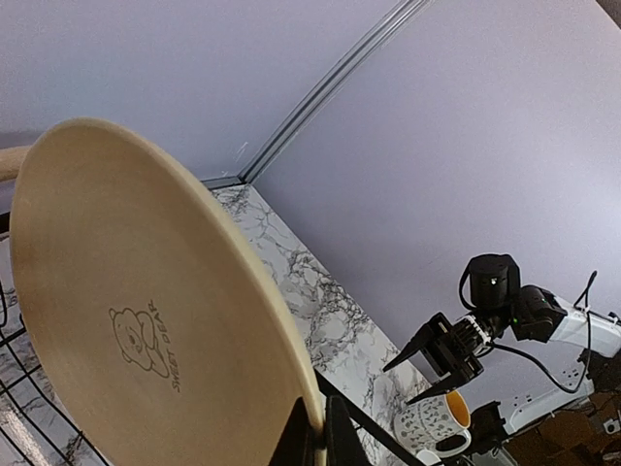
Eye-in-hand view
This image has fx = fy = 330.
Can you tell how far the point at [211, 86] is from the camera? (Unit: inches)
17 in.
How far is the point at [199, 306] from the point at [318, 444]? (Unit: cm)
Around 7 cm.
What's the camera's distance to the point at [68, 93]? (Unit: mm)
Roughly 242 mm.
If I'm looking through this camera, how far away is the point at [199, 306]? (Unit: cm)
12 cm, roughly.
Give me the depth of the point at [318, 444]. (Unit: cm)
It's 7 cm away.
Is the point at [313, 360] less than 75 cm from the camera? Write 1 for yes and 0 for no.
1
